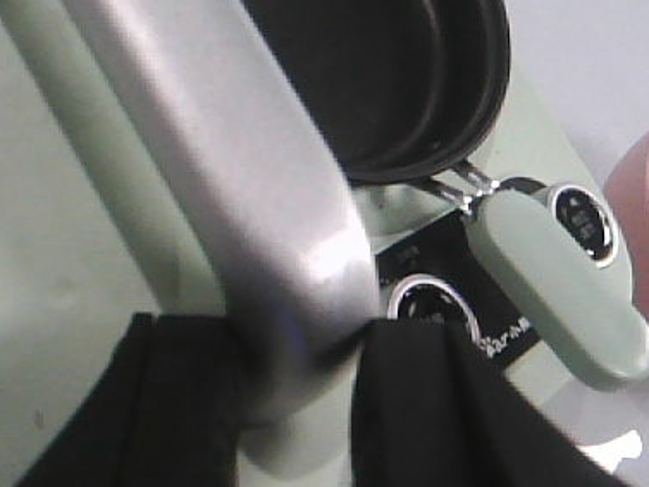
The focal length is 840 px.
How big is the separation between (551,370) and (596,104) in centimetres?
22.6

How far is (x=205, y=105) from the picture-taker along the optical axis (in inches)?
4.19

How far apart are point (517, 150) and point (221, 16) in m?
0.22

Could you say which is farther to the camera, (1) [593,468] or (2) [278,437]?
(2) [278,437]

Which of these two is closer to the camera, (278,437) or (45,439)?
(45,439)

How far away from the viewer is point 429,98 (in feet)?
0.98

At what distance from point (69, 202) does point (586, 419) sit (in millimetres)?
288

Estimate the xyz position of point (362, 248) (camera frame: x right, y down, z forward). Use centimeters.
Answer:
(0.5, 0.1, 11.3)

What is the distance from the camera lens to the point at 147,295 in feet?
0.45

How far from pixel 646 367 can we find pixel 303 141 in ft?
0.56

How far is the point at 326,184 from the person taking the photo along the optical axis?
0.365 feet

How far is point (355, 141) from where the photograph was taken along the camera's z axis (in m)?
0.27

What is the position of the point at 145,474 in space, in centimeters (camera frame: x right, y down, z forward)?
(-1.7, 2.2, 8.4)

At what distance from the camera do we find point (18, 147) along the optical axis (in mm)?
137

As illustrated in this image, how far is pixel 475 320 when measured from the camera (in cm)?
26.2

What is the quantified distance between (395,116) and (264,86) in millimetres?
180

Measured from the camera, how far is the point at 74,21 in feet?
0.35

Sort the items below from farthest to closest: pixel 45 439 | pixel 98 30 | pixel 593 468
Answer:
pixel 45 439 > pixel 98 30 > pixel 593 468

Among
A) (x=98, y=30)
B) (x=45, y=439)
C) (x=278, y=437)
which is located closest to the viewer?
(x=98, y=30)

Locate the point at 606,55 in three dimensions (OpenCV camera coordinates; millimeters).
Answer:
(162, -108, 485)

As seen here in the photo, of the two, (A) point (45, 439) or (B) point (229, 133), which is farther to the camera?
(A) point (45, 439)

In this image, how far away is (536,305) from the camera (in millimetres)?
241
